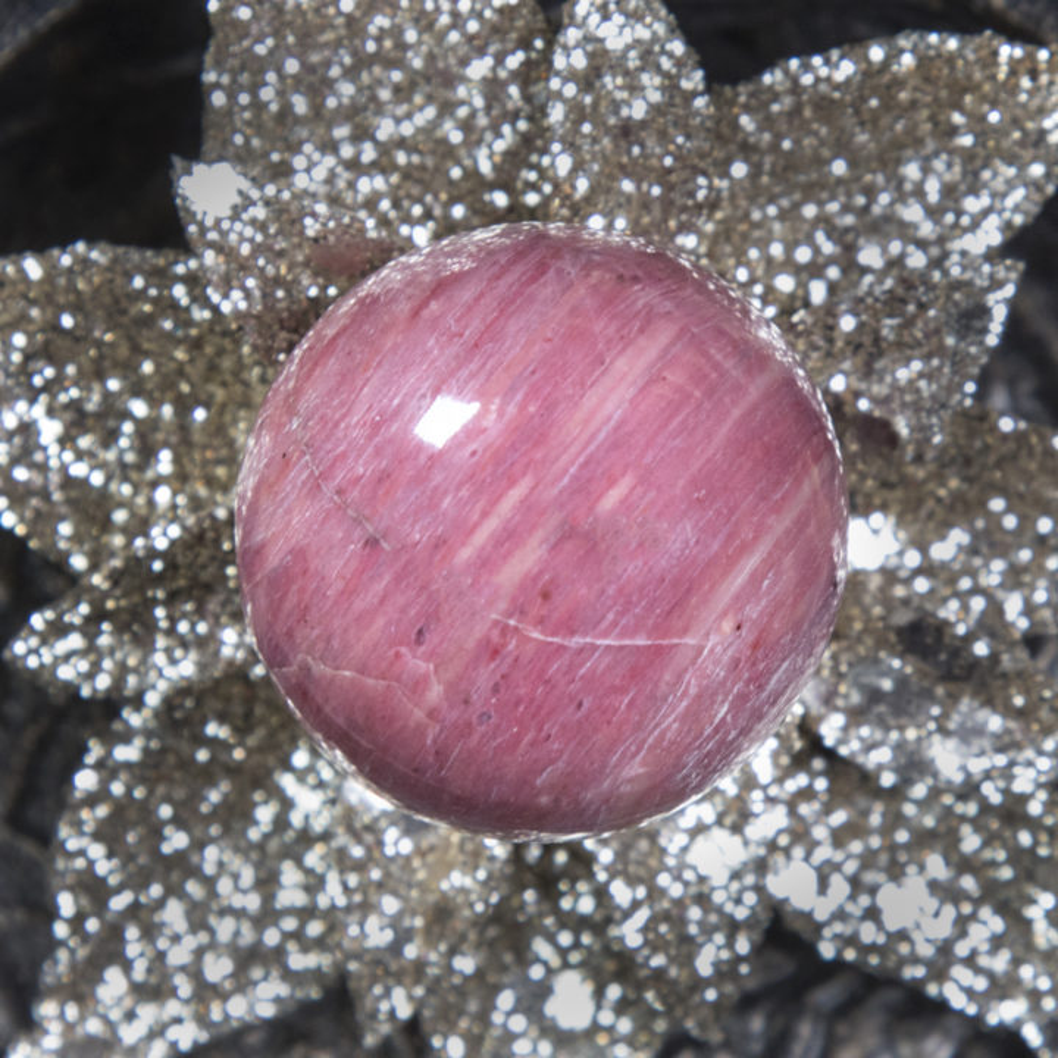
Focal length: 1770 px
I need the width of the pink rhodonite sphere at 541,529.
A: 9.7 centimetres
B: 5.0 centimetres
B
